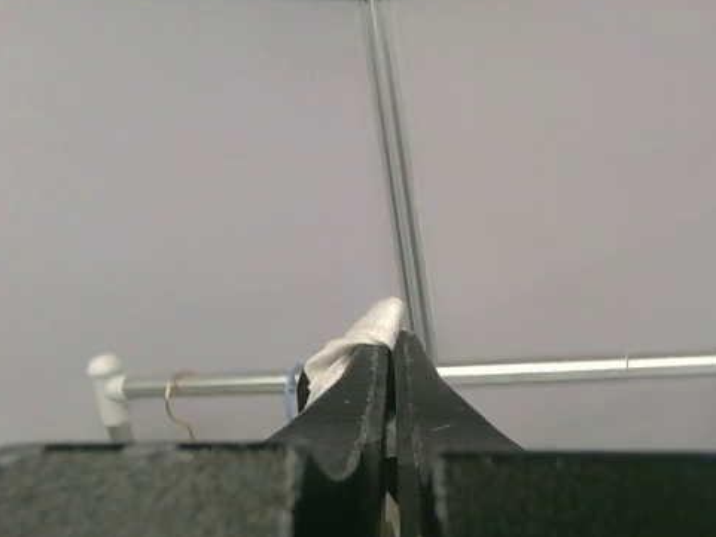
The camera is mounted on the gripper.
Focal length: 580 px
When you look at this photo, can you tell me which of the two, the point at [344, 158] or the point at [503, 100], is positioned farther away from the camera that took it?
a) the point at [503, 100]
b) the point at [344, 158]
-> b)
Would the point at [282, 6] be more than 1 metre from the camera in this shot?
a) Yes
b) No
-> b)
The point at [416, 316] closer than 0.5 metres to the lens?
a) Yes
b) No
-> b)
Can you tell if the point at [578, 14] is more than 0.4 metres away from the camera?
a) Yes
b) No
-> a)
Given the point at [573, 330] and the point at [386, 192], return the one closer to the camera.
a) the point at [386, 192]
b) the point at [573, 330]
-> b)
